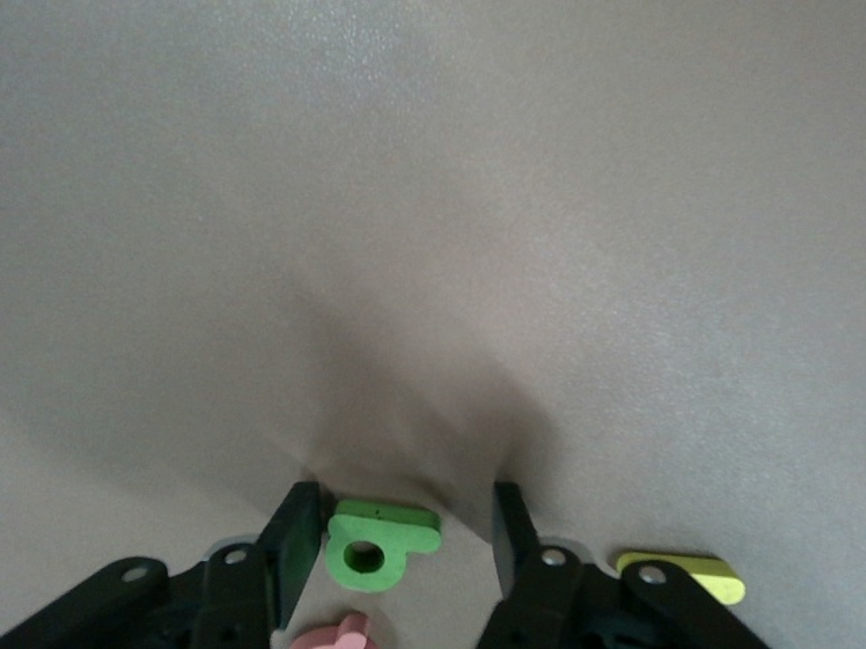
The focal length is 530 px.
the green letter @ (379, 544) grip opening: 2.9 centimetres
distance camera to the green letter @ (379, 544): 14.9 centimetres
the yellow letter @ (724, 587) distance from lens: 14.6 centimetres
